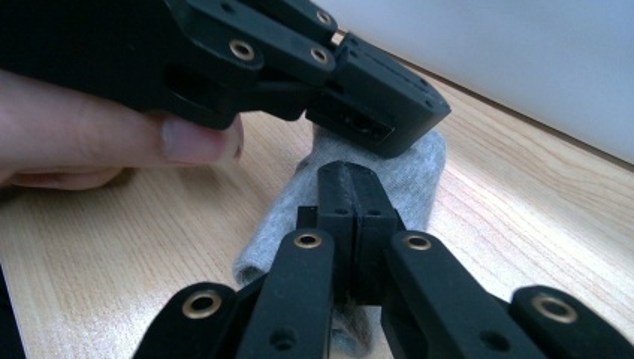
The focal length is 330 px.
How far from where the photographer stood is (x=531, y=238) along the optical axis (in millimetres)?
120

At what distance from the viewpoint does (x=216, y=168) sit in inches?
5.88

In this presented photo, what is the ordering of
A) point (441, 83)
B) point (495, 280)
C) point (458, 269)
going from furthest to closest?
point (441, 83), point (495, 280), point (458, 269)

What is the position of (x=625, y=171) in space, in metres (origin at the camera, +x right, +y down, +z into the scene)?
(0.130, -0.003, 0.135)

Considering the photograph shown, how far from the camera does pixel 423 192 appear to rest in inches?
3.82

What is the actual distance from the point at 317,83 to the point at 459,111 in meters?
0.110

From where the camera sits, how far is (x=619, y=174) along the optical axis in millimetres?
135

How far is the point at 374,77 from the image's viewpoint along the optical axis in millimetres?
77

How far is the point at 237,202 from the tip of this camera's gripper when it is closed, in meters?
0.049

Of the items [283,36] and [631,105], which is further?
[631,105]

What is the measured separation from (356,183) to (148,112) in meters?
0.054

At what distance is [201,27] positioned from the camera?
0.062 m

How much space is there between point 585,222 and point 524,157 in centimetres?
3.4

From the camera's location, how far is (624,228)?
121 mm

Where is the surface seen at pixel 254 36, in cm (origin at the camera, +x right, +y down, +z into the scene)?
(-1.3, -3.0, 6.8)

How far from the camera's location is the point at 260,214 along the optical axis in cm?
13.3

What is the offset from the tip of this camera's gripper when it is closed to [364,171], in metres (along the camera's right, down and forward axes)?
(0.005, -0.009, -0.020)

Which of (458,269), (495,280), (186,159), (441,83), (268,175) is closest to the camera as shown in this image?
(458,269)

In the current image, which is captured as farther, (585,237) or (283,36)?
(585,237)

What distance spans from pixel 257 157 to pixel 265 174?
1.1 cm

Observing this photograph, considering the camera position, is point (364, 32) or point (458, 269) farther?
point (364, 32)

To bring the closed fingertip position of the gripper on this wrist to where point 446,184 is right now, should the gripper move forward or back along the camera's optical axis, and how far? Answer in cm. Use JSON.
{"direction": "forward", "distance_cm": 2.5}

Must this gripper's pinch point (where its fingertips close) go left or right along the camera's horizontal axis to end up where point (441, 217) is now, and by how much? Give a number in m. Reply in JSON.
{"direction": "right", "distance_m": 0.041}

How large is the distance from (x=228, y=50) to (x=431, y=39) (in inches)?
5.30

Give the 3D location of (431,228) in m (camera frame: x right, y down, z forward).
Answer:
(0.044, 0.019, 0.125)

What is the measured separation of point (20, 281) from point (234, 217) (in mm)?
82

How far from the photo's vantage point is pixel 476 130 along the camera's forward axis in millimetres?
154
